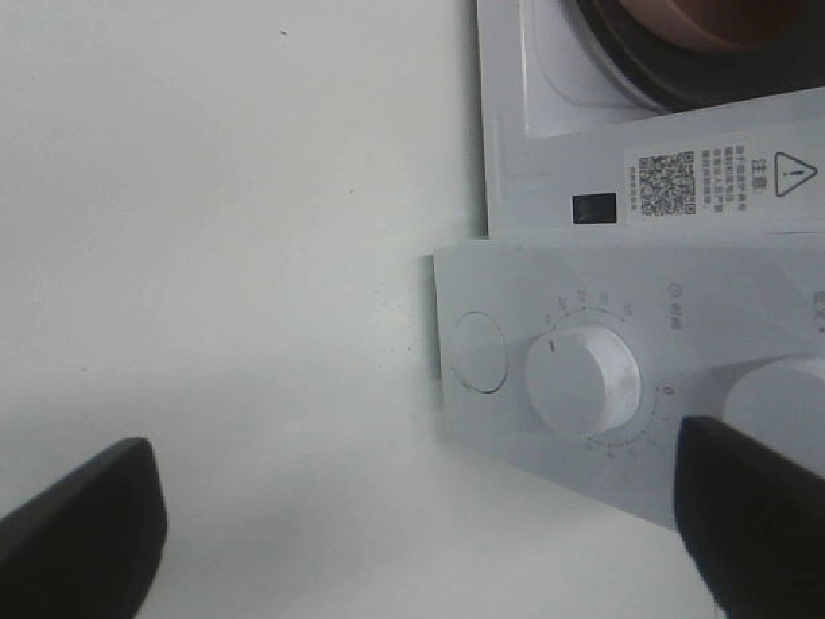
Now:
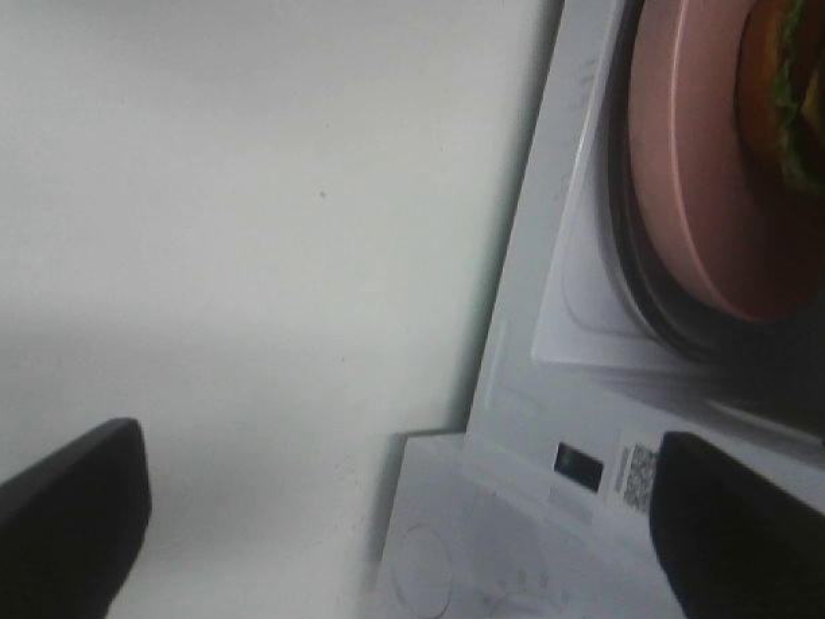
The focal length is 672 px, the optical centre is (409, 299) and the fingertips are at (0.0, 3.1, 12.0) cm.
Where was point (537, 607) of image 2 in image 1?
[581, 320]
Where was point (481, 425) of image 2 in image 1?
[500, 221]
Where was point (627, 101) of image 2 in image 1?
out of view
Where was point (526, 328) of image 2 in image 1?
[517, 110]
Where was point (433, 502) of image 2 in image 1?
[471, 290]
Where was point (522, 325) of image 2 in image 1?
[513, 109]
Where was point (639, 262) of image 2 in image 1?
[614, 31]
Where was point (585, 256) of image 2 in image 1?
[557, 34]
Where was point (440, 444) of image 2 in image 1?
[465, 245]
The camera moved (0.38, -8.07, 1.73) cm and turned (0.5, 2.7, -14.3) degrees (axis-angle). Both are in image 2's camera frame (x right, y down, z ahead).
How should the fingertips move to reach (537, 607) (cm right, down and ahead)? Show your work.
Match in image 1: (581, 320)
Lens distortion: small
Without the rotation = (581, 320) rotated by (-0.5, -2.7, 14.3) degrees = (537, 363)
Disparity in y = 363 - 607 = -244 px
Pixels from centre = 363 - 299 = 64 px
Depth = (focal length · move down - pixels from centre · move ahead) / disparity = (672 · (-8.07) - 64 · 1.73) / (-244) = (-5423.04 - 110.72) / (-244) = -5533.76 / (-244) = 22.7 cm
Right of the camera = (x - centre x) · depth / focal length = (537 - 409) · 22.7 / 672 = 4.3 cm
Down from the camera = (y - centre y) · depth / focal length = (607 - 299) · 22.7 / 672 = 10.4 cm
Offset = (right, down, depth) - fingertips = (4.3, 10.4, 22.7) - (0.0, 3.1, 12.0) = (4.3, 7.3, 10.7) cm
Between the fingers? no
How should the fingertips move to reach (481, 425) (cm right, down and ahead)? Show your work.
Match in image 1: (500, 221)
Lens distortion: small
Without the rotation = (500, 221) rotated by (-0.5, -2.7, 14.3) degrees = (484, 248)
Disparity in y = 248 - 425 = -177 px
Pixels from centre = 248 - 299 = -51 px
Depth = (focal length · move down - pixels from centre · move ahead) / disparity = (672 · (-8.07) - (-51) · 1.73) / (-177) = (-5423.04 - (-88.23)) / (-177) = -5334.81 / (-177) = 30.1 cm
Right of the camera = (x - centre x) · depth / focal length = (481 - 409) · 30.1 / 672 = 3.2 cm
Down from the camera = (y - centre y) · depth / focal length = (425 - 299) · 30.1 / 672 = 5.6 cm
Offset = (right, down, depth) - fingertips = (3.2, 5.6, 30.1) - (0.0, 3.1, 12.0) = (3.2, 2.5, 18.1) cm
Between the fingers? no
